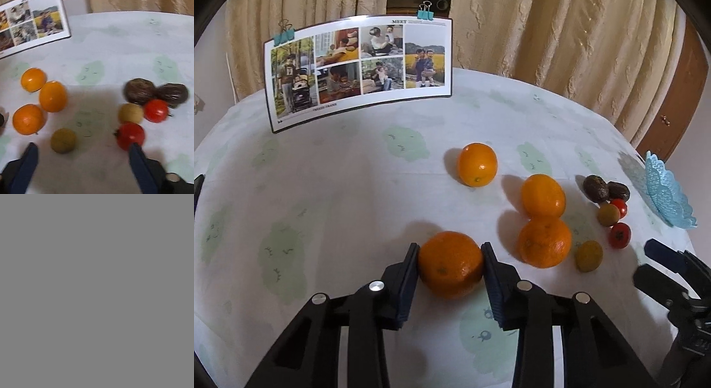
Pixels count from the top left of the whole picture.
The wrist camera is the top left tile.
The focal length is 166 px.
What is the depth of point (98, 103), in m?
0.21
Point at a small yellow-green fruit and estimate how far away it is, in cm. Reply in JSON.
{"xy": [64, 140], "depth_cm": 16.0}
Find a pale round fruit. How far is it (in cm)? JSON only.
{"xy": [129, 113], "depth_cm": 16.7}
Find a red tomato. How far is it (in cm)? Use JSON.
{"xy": [131, 135], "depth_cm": 14.5}
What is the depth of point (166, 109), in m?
0.16
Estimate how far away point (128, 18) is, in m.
0.39
